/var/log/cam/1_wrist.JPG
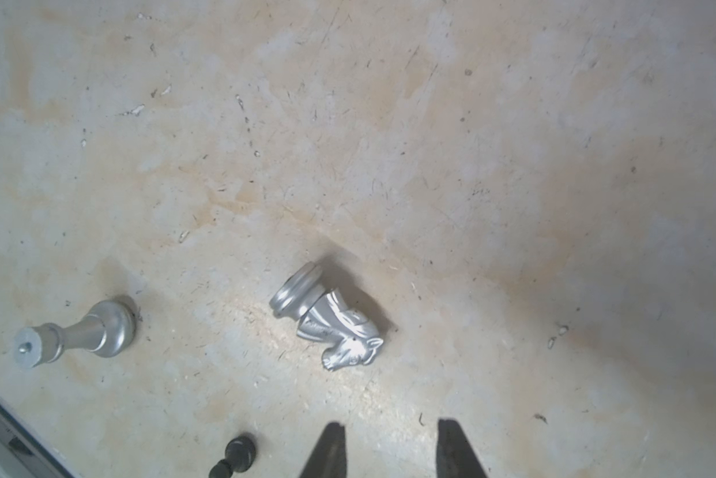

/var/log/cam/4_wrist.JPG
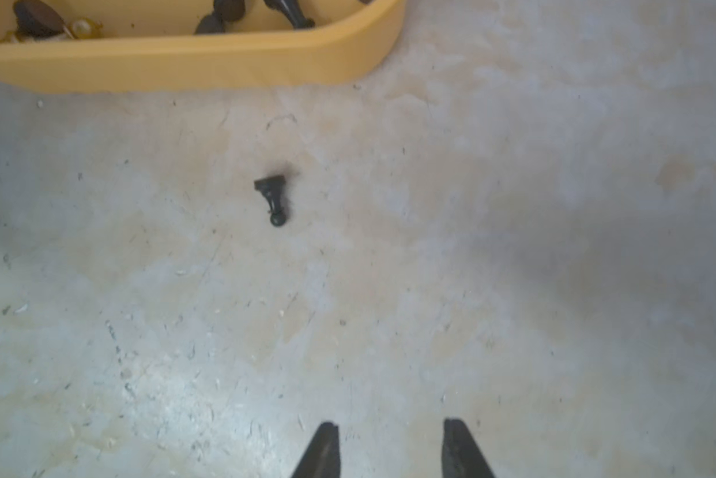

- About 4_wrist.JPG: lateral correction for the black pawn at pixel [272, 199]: left
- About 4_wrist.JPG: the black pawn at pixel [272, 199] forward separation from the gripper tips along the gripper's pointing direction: 4.4 in
